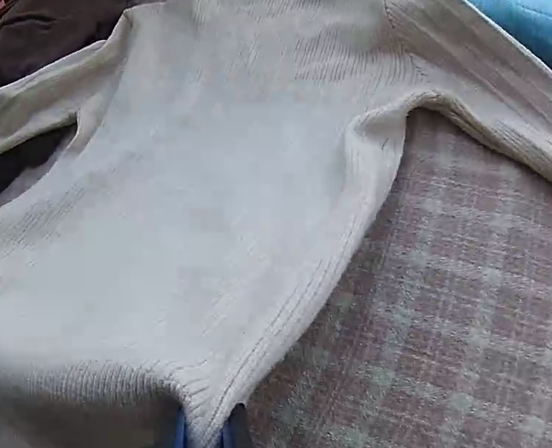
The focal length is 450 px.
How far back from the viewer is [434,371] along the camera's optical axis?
24.3 centimetres

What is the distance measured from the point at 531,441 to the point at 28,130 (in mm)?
546

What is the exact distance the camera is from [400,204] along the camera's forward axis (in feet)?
0.997

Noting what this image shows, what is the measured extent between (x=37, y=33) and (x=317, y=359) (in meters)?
0.517

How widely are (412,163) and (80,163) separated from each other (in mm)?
309

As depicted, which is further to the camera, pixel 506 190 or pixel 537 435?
pixel 506 190

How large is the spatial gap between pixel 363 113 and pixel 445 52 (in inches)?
3.58

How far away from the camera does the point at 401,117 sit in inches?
12.43

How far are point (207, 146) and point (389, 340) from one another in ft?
0.707

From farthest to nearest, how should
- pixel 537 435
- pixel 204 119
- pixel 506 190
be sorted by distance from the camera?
pixel 204 119 > pixel 506 190 > pixel 537 435

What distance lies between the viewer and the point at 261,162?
343 millimetres

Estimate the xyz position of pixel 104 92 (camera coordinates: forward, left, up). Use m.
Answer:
(0.477, 0.189, 0.158)

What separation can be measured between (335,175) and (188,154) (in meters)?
0.134

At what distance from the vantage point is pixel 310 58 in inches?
15.77

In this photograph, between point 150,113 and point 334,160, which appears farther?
point 150,113

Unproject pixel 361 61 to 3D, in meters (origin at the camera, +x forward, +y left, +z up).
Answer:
(0.377, -0.079, 0.144)

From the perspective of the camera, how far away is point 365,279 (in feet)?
0.934

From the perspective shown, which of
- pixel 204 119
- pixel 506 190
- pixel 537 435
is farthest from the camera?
pixel 204 119

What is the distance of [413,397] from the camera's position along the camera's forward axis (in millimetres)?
238

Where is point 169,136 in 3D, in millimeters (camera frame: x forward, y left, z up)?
(399, 94, 82)

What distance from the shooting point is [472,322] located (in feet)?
0.824

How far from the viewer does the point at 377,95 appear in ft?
1.156

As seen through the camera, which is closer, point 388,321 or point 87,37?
point 388,321
